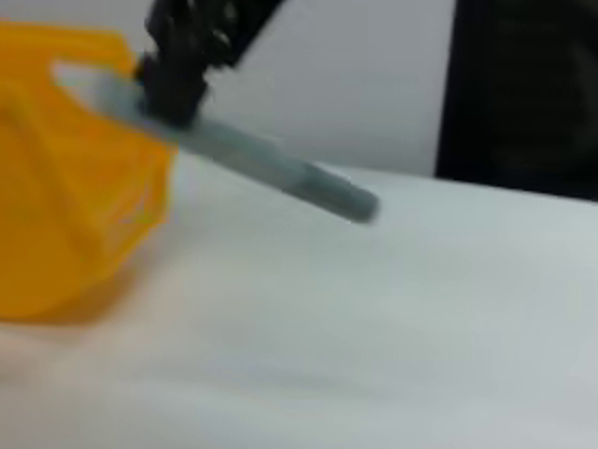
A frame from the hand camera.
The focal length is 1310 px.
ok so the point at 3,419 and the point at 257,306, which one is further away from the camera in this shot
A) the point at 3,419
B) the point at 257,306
B
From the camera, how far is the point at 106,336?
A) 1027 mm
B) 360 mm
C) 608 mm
C
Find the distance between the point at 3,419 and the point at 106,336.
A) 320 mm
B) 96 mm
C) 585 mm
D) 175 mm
B
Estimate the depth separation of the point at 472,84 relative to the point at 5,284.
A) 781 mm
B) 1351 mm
B
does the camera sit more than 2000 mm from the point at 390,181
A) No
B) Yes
A
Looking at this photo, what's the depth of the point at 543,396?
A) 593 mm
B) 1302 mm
A
